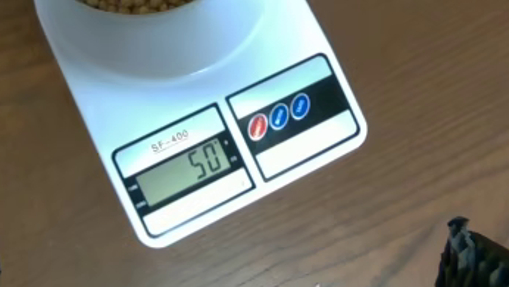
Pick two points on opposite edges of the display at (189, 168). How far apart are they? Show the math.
Physical size ~ 5.2 cm
Edge pixels: (143, 191), (224, 152)
Size in the image = sqrt((224 - 143)**2 + (191 - 152)**2) = 90 px
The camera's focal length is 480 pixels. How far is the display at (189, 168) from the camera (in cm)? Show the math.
Distance from the camera = focal length * physical size / size in the image = 480 * 5.2 / 90 = 27.7 cm
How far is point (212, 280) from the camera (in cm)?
28.4
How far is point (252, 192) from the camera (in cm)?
28.2
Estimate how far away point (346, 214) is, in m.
0.298
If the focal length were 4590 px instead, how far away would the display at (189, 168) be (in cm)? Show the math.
Distance from the camera = focal length * physical size / size in the image = 4590 * 5.2 / 90 = 265.2 cm
